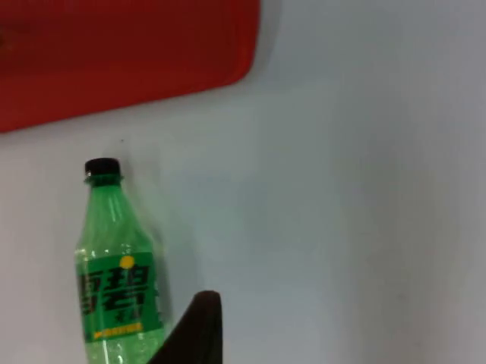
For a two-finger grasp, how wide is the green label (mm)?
58 millimetres

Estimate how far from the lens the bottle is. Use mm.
That's 357 millimetres.

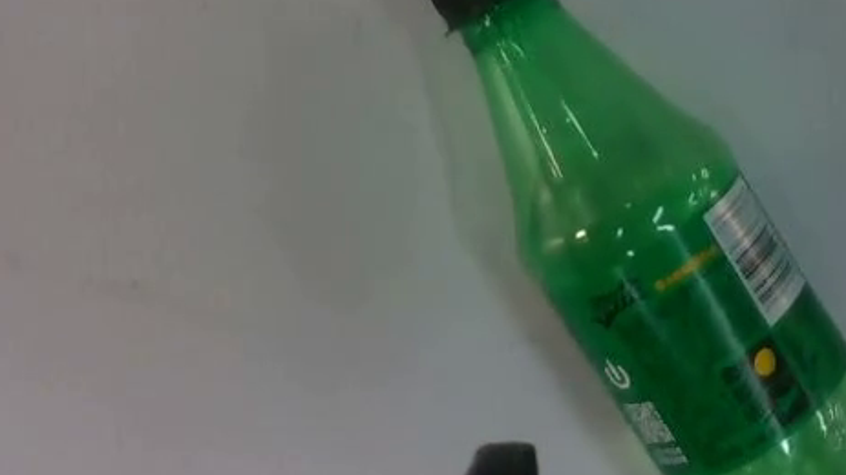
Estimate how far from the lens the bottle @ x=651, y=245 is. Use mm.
That's 270 millimetres.

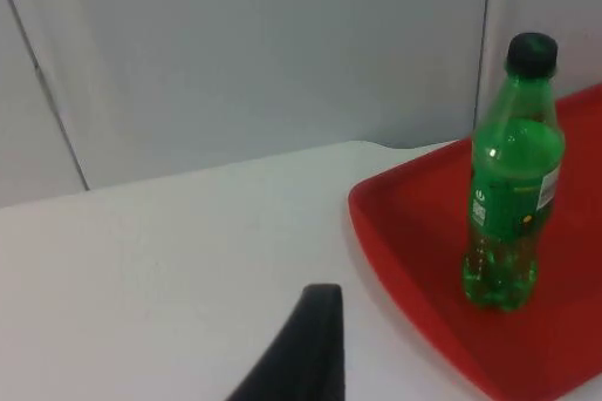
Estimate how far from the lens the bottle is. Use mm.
That's 461 millimetres.

